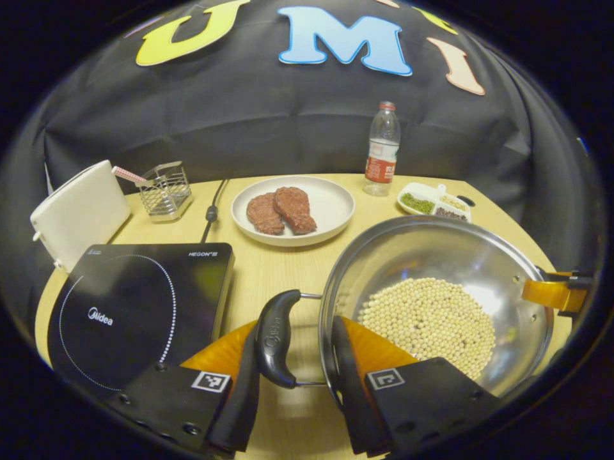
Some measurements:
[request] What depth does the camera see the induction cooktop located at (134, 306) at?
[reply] I'd estimate 13.4cm.
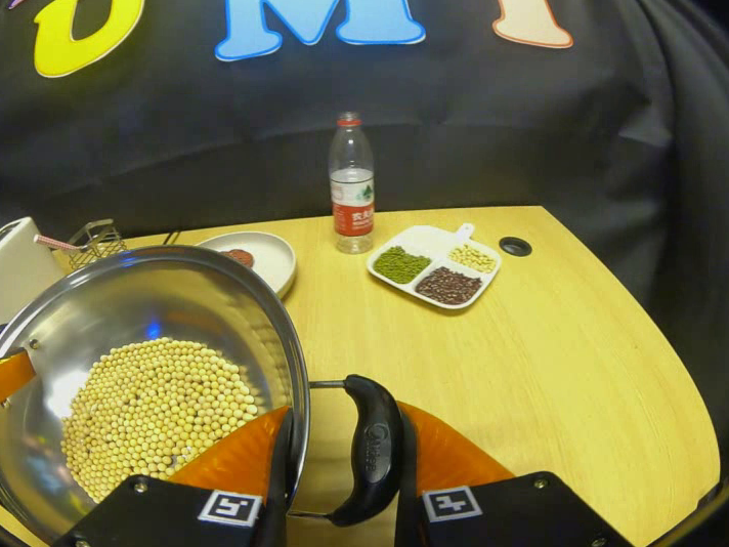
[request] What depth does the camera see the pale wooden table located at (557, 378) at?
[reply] I'd estimate 28.8cm.
